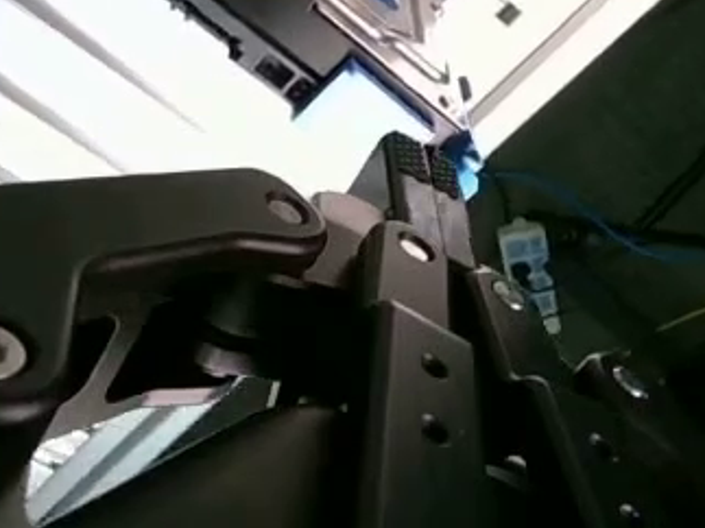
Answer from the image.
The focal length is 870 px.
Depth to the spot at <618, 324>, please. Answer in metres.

1.495 metres

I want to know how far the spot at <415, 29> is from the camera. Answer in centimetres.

21.8 centimetres

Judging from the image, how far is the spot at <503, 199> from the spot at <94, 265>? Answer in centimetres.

130.8 centimetres

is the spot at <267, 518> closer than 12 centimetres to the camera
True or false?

True

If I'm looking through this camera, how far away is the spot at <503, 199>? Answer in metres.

1.365 metres

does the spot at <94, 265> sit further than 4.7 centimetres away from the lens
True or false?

True

